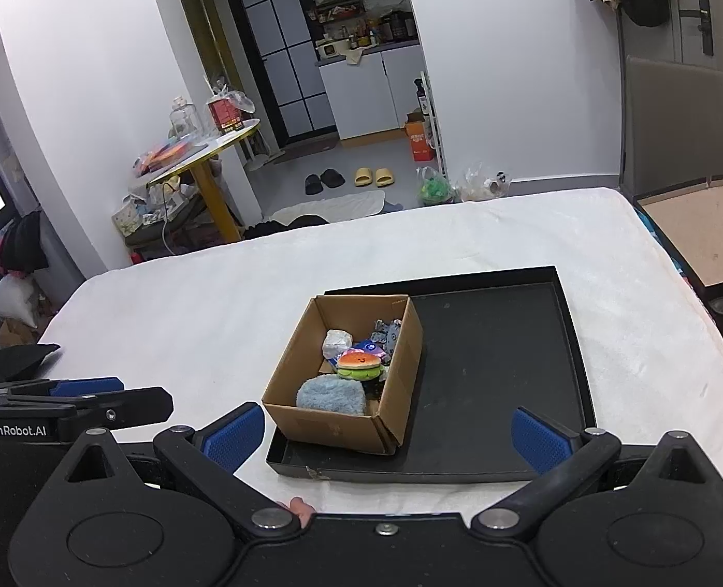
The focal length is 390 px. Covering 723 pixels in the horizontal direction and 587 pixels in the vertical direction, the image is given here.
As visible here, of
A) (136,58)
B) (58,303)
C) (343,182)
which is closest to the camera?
(136,58)

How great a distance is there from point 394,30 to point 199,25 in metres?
1.667

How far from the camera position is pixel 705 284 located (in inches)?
18.34

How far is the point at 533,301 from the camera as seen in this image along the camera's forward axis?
0.575 m

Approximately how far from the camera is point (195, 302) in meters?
0.885

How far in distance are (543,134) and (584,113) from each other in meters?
0.238

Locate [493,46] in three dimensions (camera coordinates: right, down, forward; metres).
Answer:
(0.535, -1.058, 1.330)

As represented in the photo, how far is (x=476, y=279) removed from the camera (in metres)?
0.618

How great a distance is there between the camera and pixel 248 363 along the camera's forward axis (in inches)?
26.13

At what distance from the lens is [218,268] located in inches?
38.79

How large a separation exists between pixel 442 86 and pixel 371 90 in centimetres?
129.1

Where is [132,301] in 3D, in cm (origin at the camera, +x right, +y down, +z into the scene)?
(-68.7, 1.4, 101.3)

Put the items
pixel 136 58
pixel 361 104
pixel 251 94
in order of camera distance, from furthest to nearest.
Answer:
pixel 251 94
pixel 361 104
pixel 136 58

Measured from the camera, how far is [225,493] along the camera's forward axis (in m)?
0.061

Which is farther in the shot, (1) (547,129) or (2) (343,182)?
(2) (343,182)

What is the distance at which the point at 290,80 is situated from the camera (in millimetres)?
3055

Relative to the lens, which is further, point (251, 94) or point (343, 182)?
point (251, 94)

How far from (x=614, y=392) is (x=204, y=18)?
12.221 ft

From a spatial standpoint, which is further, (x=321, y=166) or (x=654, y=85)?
(x=321, y=166)

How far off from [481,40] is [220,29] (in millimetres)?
2599

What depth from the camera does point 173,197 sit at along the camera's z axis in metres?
1.664

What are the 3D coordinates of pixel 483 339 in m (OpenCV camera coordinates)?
(0.179, 0.068, 0.549)

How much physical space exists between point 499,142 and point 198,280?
55.42 inches
